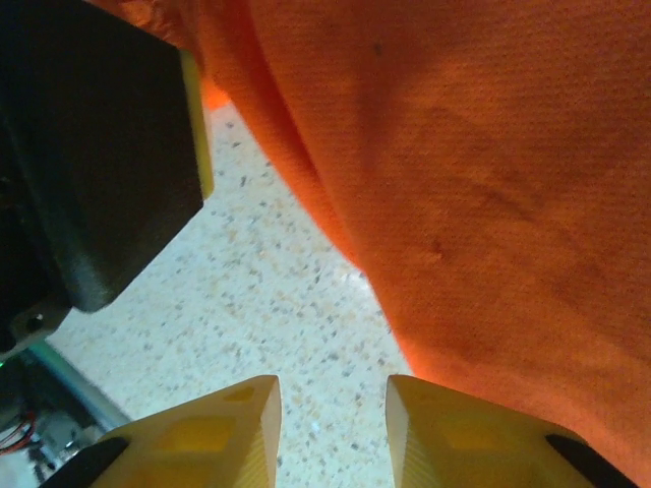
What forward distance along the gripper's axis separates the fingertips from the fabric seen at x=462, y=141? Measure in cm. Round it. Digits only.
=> 3
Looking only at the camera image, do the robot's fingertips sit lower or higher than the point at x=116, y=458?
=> higher
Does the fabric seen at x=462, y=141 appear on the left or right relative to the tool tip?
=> right
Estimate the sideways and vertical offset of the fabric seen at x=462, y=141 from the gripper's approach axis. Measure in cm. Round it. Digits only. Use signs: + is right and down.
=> (3, -5)
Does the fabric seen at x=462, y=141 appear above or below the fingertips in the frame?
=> above
